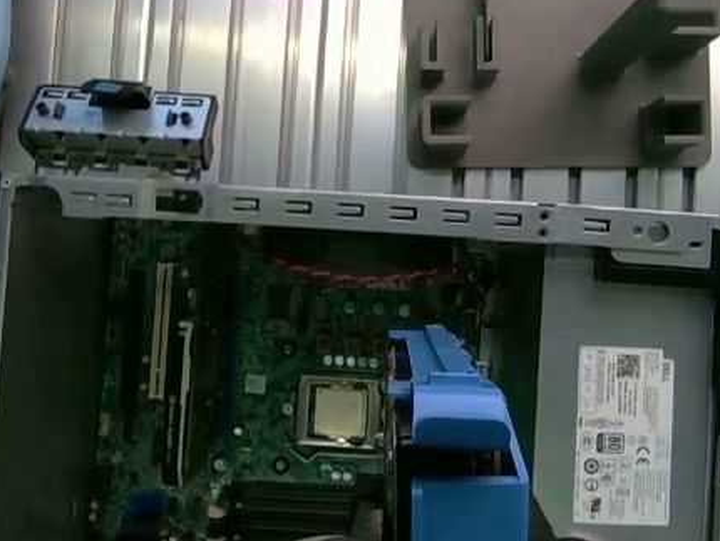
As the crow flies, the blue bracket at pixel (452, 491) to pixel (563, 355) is 18.7 cm.
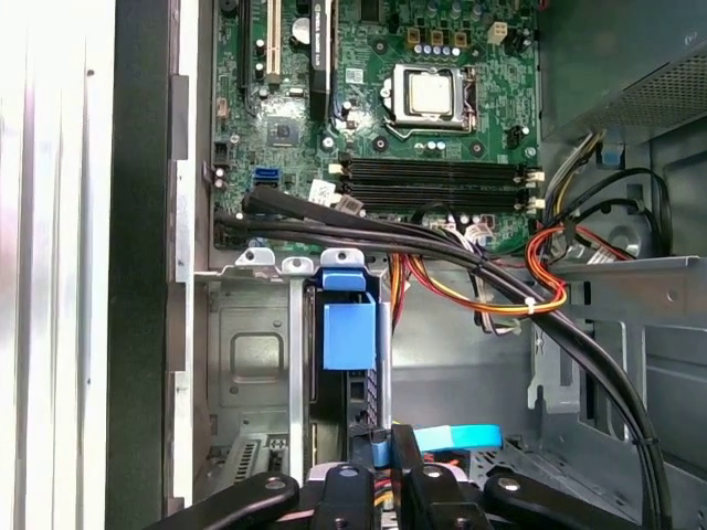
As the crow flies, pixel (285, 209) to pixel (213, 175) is 8.6 cm.
